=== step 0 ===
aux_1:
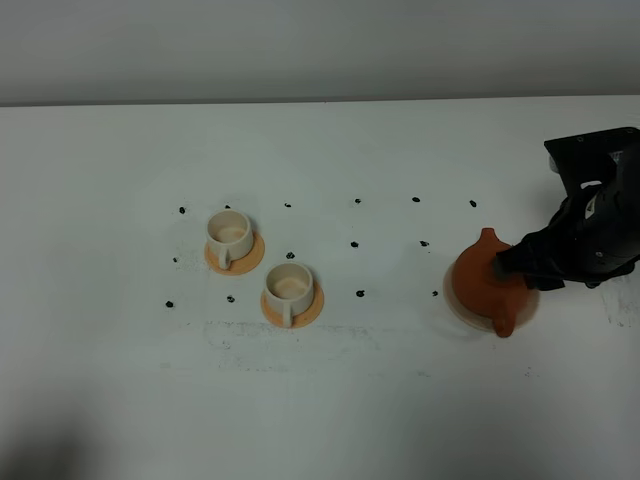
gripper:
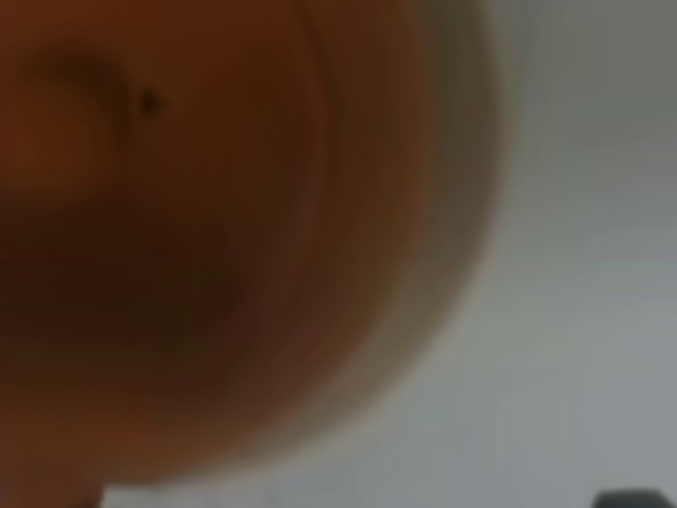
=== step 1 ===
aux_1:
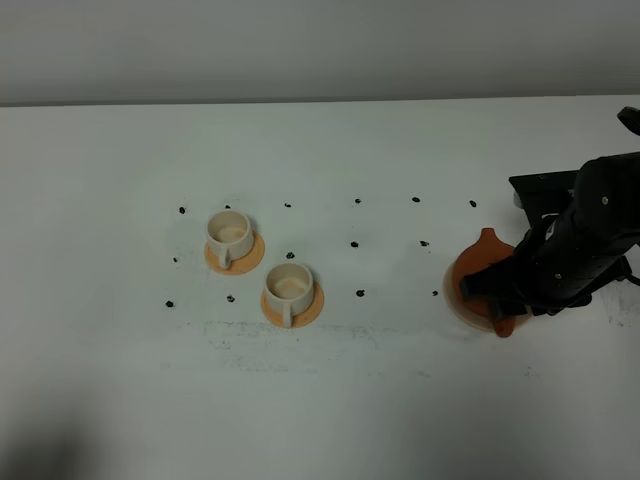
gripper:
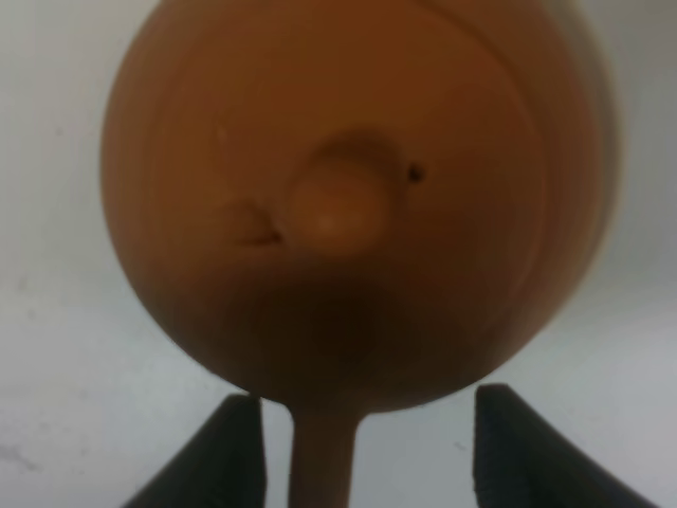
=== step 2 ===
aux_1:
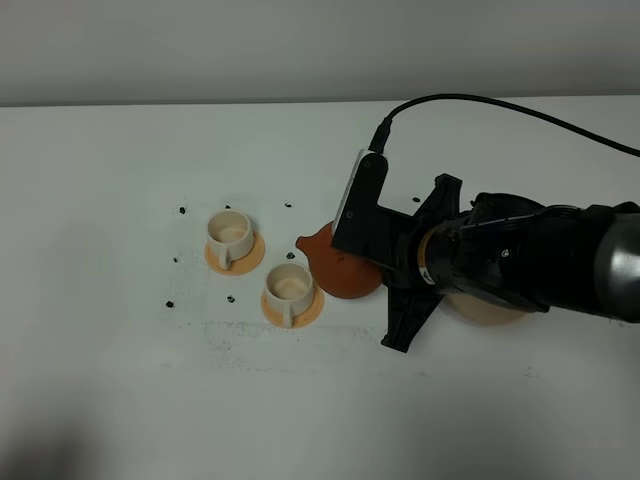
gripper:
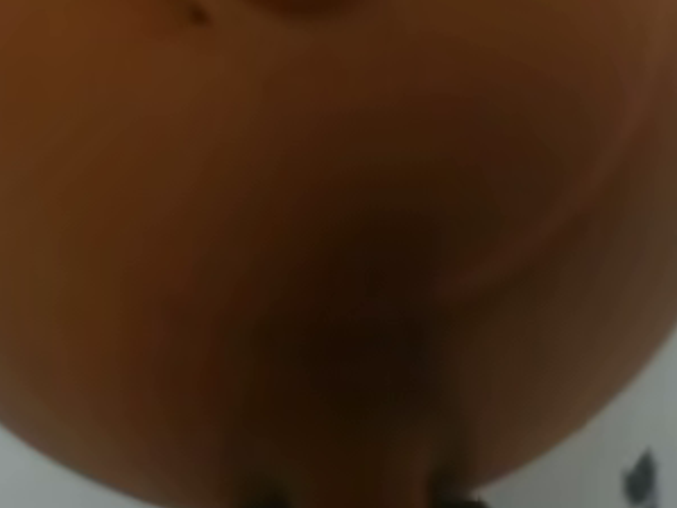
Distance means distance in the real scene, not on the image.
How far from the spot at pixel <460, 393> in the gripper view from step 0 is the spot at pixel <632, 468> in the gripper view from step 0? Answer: Around 3.0 cm, point to point.
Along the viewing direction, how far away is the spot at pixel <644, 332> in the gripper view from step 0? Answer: 22.1 cm from the camera.
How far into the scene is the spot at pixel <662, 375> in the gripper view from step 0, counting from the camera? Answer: Its depth is about 22.2 cm.
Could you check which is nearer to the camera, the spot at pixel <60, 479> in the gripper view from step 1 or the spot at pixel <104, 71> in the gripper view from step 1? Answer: the spot at pixel <104, 71> in the gripper view from step 1
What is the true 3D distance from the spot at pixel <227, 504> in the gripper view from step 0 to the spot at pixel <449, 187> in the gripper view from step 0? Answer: Best guess: 6.2 cm.
